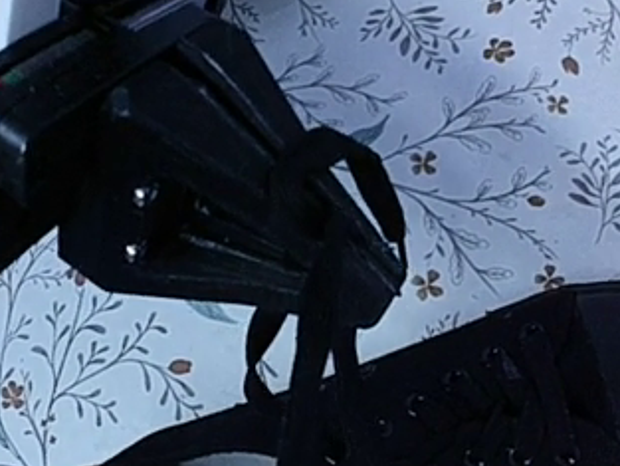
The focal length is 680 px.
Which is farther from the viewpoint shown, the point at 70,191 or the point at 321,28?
the point at 321,28

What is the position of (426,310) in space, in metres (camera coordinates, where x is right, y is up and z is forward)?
(0.051, -0.034, 0.293)

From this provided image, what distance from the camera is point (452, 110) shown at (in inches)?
13.09

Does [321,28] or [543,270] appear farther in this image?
[321,28]

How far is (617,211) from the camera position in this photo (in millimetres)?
290

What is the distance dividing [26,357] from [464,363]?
0.223 meters

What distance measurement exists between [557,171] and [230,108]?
20.5cm

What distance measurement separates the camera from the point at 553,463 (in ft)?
0.719

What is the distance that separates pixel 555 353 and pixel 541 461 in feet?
0.126

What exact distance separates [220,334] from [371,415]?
0.336 ft

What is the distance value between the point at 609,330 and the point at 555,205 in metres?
0.086

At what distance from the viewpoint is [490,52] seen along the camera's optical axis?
34.2cm

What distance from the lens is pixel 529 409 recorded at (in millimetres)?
221

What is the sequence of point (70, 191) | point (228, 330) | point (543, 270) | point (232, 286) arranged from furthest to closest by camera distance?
point (228, 330), point (543, 270), point (232, 286), point (70, 191)

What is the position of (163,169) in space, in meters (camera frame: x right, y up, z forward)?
(-0.032, 0.014, 0.144)

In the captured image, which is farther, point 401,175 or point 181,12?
point 401,175

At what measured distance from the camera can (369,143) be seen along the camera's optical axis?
33.5 centimetres

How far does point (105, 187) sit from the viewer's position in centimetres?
15.4

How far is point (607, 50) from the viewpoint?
326 millimetres

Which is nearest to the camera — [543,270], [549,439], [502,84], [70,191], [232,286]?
[70,191]

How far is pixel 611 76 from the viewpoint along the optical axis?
320 mm

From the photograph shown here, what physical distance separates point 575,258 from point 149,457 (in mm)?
197

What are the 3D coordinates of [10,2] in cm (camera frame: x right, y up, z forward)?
(-6.5, 5.0, 13.1)
